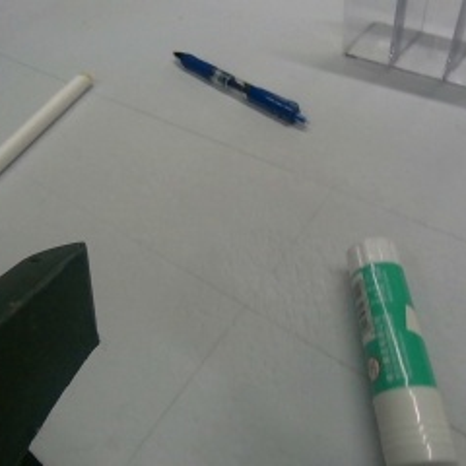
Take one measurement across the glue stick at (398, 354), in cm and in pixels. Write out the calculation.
Actual span ≈ 2.5 cm
Opposite edges: (365, 363), (425, 348)
Span in the image = √((425 - 365)² + (363 - 348)²) = 62 px
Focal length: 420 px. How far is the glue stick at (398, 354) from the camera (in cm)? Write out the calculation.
Depth = focal length · actual span / span in the image = 420 · 2.5 / 62 = 16.9 cm
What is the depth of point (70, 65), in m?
0.381
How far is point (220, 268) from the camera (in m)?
0.234
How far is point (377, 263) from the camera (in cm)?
19.4
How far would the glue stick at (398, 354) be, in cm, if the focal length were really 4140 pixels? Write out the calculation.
Depth = focal length · actual span / span in the image = 4140 · 2.5 / 62 = 166.9 cm
